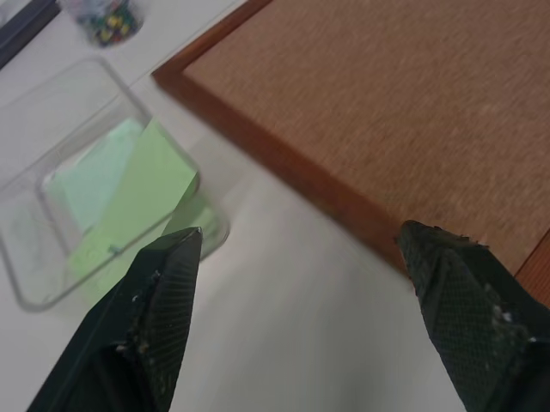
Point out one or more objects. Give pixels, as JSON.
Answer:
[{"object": "larger pale-green sheet", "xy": [129, 202]}]

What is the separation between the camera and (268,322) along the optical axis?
184 millimetres

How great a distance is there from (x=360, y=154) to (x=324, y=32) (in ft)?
0.404

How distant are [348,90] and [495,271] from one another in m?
0.196

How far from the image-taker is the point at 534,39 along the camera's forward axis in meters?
0.225

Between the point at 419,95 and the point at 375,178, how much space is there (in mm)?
70

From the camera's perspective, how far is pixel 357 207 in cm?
19.7

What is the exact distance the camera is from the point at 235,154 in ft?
0.786

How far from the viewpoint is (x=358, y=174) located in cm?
20.7

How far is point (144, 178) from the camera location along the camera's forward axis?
7.74 inches

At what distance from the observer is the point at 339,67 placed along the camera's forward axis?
24.9 cm

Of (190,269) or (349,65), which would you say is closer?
(190,269)

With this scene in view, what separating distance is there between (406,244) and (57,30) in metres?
0.442

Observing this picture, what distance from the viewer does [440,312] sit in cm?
8.0

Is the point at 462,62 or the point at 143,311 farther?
the point at 462,62

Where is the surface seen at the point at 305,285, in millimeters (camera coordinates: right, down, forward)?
(17, 43, 189)

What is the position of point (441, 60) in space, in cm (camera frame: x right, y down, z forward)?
(11.6, -10.4, 23.2)

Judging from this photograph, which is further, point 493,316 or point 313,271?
point 313,271
